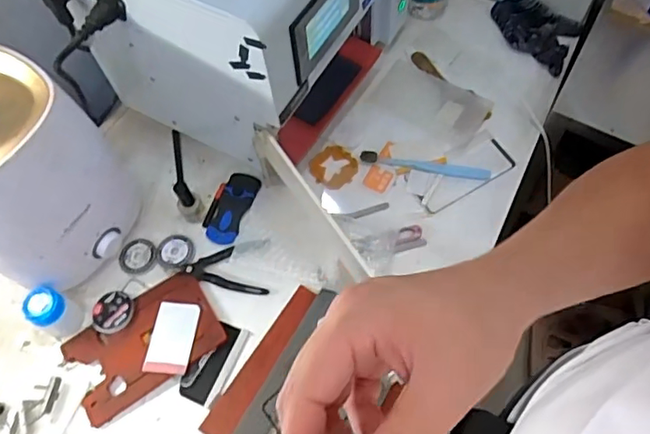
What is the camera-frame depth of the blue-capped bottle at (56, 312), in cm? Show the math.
Edge pixels: (25, 296), (80, 330)
Physical size parallel to the image plane: about 7.6 cm
Size in pixels = sqrt((80 - 25)^2 + (330 - 296)^2) = 65 px
Focal length: about 540 px
Distance = focal length * physical size / size in pixels = 540 * 7.6 / 65 = 63.1 cm
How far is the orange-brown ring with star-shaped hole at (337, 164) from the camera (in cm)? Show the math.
Edge pixels: (316, 183), (350, 151)
Physical size parallel to the image plane: about 6.7 cm
Size in pixels = sqrt((350 - 316)^2 + (183 - 151)^2) = 47 px
Distance = focal length * physical size / size in pixels = 540 * 6.7 / 47 = 77.0 cm
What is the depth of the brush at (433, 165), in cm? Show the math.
Edge pixels: (359, 155), (491, 177)
Physical size parallel to the image plane: about 19.0 cm
Size in pixels = sqrt((491 - 359)^2 + (177 - 155)^2) = 134 px
Distance = focal length * physical size / size in pixels = 540 * 19.0 / 134 = 76.6 cm
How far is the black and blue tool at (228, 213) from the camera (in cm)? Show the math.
Edge pixels: (247, 174), (213, 243)
Physical size parallel to the image plane: about 10.6 cm
Size in pixels = sqrt((247 - 213)^2 + (243 - 174)^2) = 77 px
Distance = focal length * physical size / size in pixels = 540 * 10.6 / 77 = 74.3 cm
